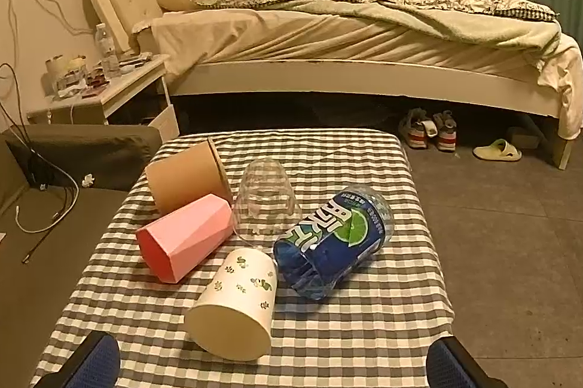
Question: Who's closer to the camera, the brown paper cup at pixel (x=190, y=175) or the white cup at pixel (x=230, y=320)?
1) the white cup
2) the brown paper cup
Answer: 1

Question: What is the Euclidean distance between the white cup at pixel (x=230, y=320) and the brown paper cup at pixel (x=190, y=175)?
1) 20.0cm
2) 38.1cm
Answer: 1

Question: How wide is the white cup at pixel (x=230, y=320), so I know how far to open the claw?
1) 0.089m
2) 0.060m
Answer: 2

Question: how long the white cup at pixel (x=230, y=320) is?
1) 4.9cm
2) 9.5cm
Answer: 2

